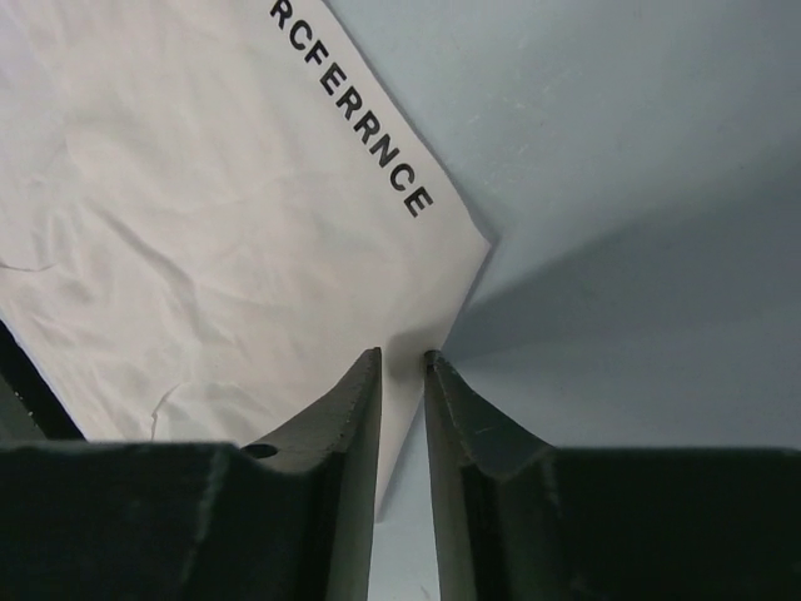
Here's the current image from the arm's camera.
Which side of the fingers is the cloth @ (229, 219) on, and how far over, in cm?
Left 6.0 cm.
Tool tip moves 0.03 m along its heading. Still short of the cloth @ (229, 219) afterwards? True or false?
True.
